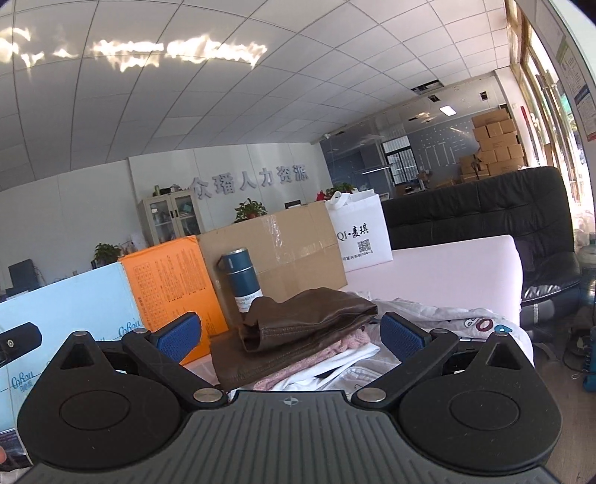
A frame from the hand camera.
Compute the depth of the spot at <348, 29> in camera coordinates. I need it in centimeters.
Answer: 203.0
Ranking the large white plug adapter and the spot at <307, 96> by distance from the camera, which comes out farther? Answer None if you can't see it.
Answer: None
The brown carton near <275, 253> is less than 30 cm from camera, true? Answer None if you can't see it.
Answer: No.
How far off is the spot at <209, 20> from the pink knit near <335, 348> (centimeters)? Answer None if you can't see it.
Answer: 227.3
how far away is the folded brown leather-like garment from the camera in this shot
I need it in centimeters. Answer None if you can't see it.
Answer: 35.2
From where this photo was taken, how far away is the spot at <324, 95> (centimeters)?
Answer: 363.2
